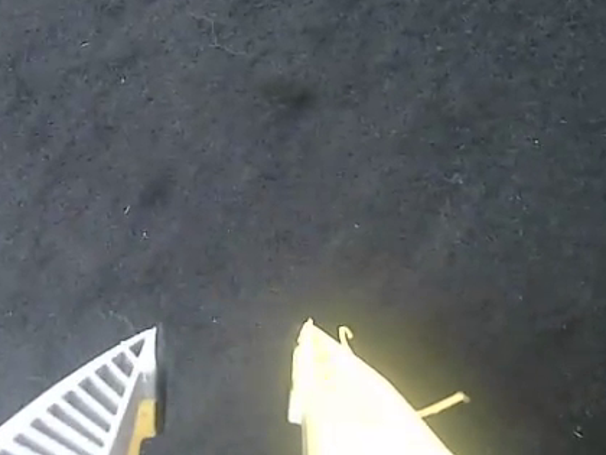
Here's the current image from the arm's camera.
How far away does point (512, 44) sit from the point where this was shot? 22.6 centimetres.
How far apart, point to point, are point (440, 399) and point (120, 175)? Around 12.8 centimetres, point to point.
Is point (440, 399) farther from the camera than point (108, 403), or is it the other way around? point (440, 399)
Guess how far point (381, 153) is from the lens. Looks like 22.2 centimetres.
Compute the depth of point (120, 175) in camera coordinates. 22.1 centimetres.
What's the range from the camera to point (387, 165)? The camera is 22.1 centimetres from point (387, 165).
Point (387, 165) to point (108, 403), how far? Around 14.3 centimetres.
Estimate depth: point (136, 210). Maybe 22.0 centimetres.
